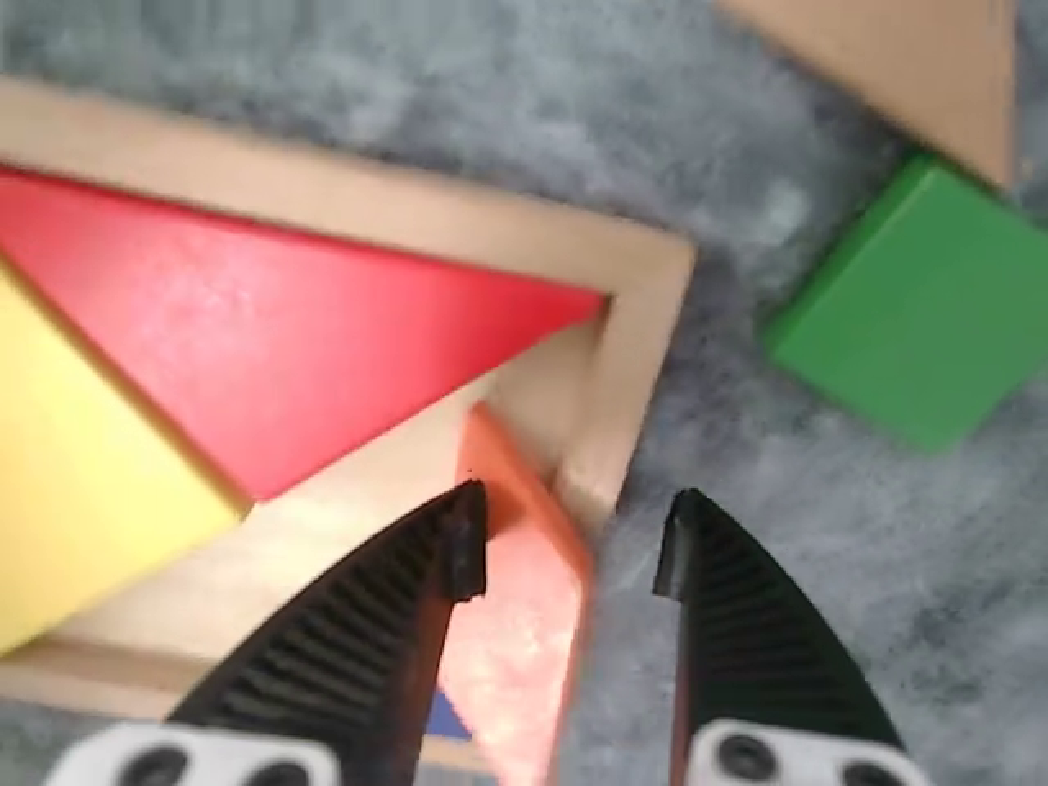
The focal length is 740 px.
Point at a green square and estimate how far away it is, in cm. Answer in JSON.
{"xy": [926, 313], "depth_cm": 10.9}
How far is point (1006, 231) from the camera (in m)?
0.103
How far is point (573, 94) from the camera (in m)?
0.104
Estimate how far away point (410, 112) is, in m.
0.106
